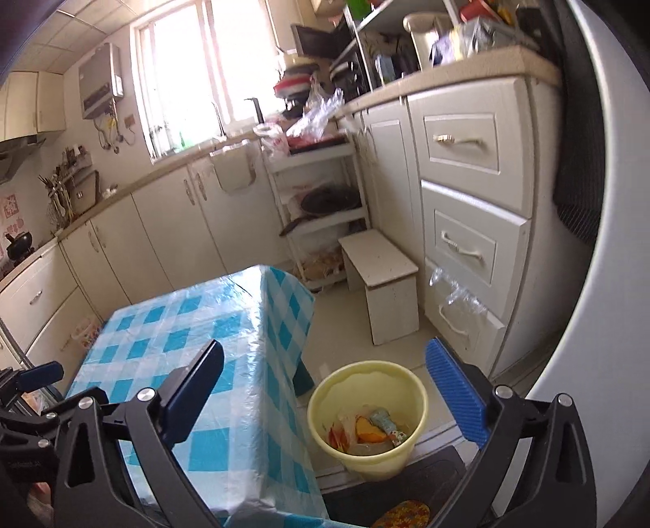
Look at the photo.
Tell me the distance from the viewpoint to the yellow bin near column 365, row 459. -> about 11.8 inches
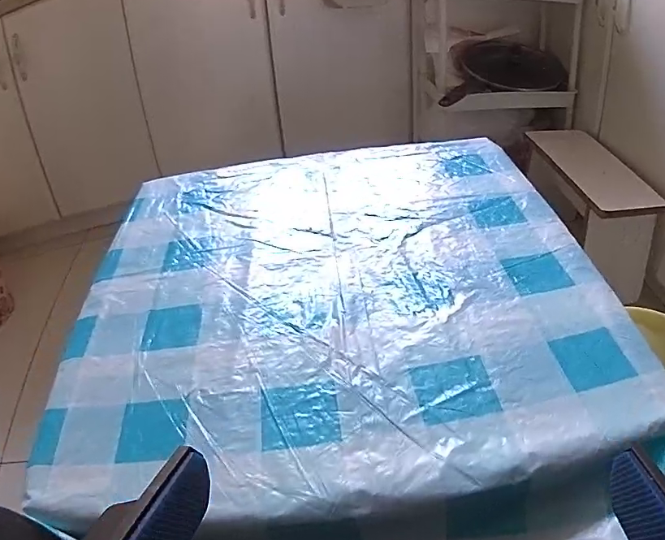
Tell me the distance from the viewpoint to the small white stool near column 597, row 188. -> about 33.9 inches
